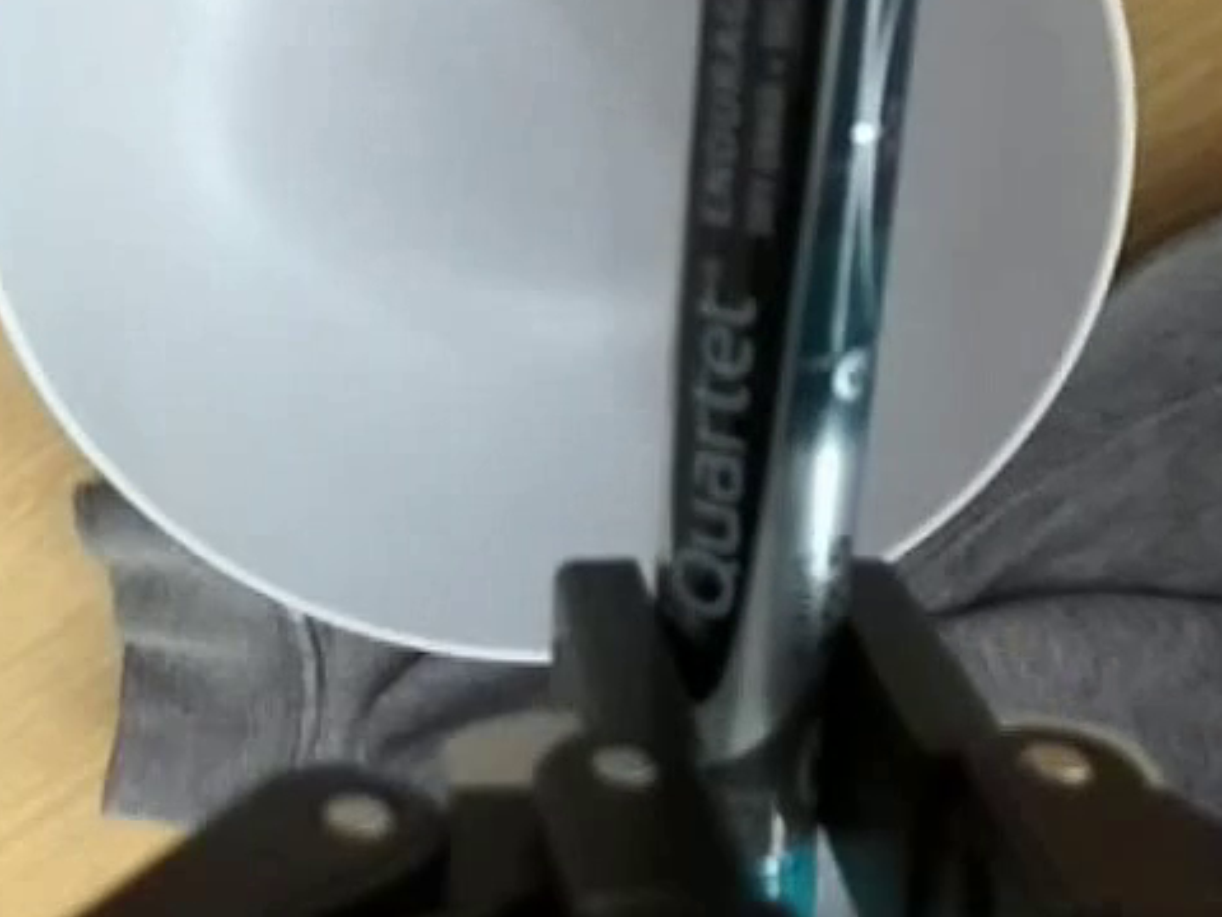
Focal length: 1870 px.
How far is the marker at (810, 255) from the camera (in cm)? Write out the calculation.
Physical size ≈ 1.5 cm
Opposite edges: (684, 242), (884, 264)
Size in pixels = √((884 − 684)² + (264 − 242)²) = 201 px
Distance from the camera = focal length × physical size ÷ size in pixels = 1870 × 1.5 ÷ 201 = 14.0 cm
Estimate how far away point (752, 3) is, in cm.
13.0
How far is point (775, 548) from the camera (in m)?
0.144
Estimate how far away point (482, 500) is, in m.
0.337
